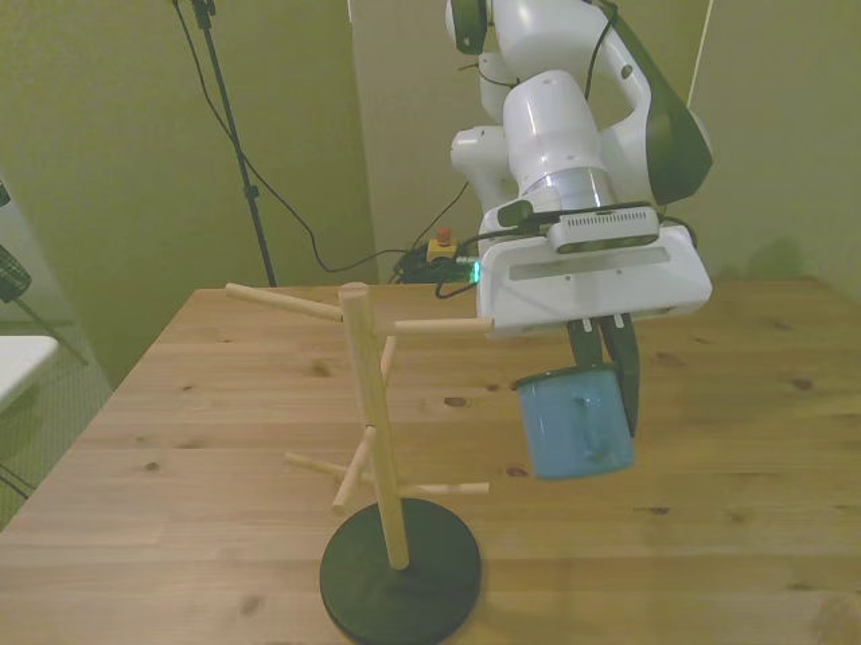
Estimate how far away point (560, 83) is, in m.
0.483
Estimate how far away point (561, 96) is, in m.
0.476
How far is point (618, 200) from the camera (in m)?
0.455
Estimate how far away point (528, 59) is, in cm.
63.2
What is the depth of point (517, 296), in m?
0.435
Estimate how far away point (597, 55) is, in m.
0.587
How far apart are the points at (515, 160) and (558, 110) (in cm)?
5.6
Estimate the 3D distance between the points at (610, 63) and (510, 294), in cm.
32.1
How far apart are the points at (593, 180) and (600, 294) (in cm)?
9.7
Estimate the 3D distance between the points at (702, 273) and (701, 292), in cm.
1.7
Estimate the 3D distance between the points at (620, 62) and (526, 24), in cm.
12.7
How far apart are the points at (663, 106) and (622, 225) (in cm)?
13.7
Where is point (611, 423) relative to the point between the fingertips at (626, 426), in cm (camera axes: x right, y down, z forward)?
-1.0, -0.1, 0.6
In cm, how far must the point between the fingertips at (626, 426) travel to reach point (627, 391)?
2.8
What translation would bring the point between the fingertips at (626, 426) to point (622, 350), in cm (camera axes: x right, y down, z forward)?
0.1, -6.0, 1.1
